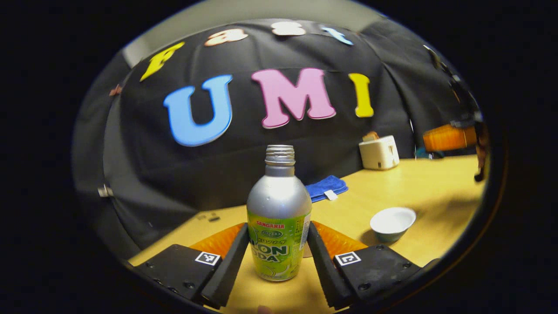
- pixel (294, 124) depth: 572mm
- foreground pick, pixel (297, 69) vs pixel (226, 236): pixel (226, 236)
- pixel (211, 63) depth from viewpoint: 443mm
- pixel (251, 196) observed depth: 108mm
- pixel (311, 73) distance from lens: 548mm
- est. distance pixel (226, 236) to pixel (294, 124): 542mm
